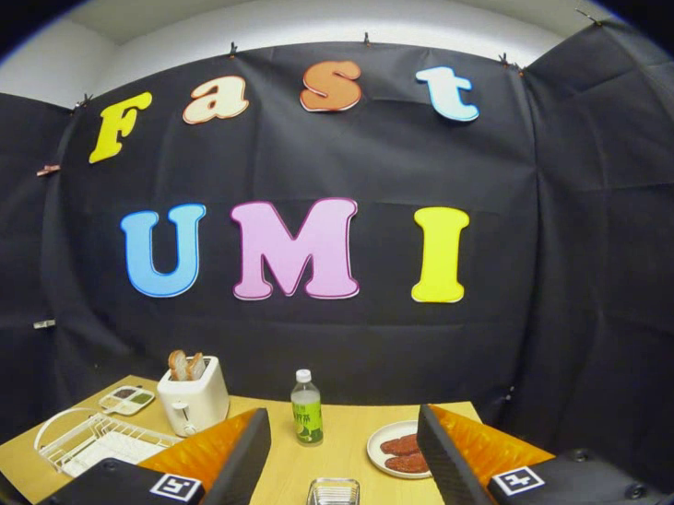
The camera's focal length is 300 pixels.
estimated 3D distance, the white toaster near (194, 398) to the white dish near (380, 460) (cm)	40.8
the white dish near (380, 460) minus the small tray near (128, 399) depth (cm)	-15.6
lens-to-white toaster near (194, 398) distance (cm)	49.9
